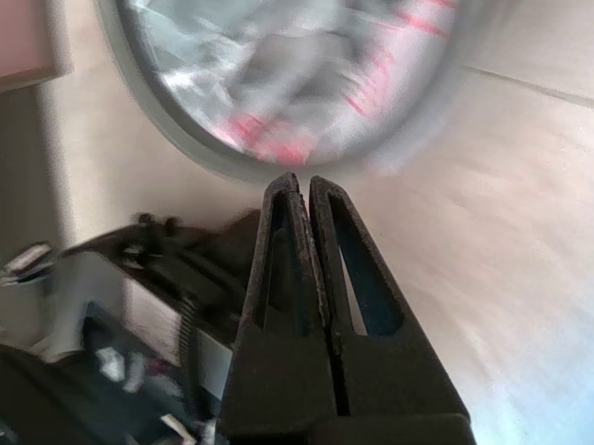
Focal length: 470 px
Query: Which lies at a shorter distance from the camera: the point at [445, 292] or the point at [20, 178]?
Result: The point at [445, 292].
Query: how far away is the point at [153, 234] from the camera in this shot
Result: 55.5 cm.
Query: Not the pixel distance, the real one: how far is the point at [445, 292] from the point at [164, 373]?
Result: 34.9 cm.
Query: Checking: how far is the point at [20, 178] from the point at [560, 167]?
Result: 95.6 cm.
